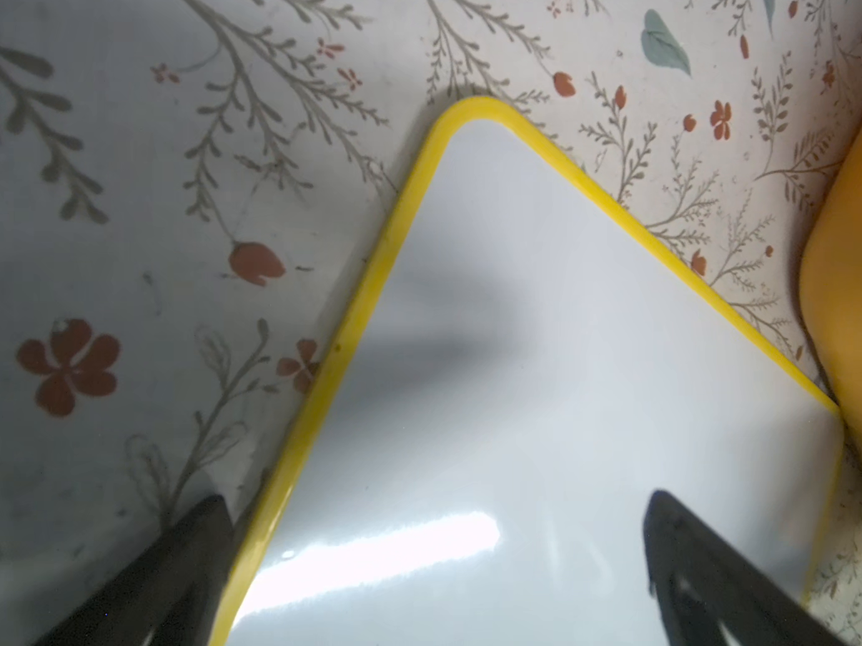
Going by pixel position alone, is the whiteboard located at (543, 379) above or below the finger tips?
above
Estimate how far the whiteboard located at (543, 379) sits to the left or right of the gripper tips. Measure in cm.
3.7 cm to the right
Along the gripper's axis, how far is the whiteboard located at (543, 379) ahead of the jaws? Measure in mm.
approx. 47 mm
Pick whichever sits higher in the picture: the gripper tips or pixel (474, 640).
the gripper tips
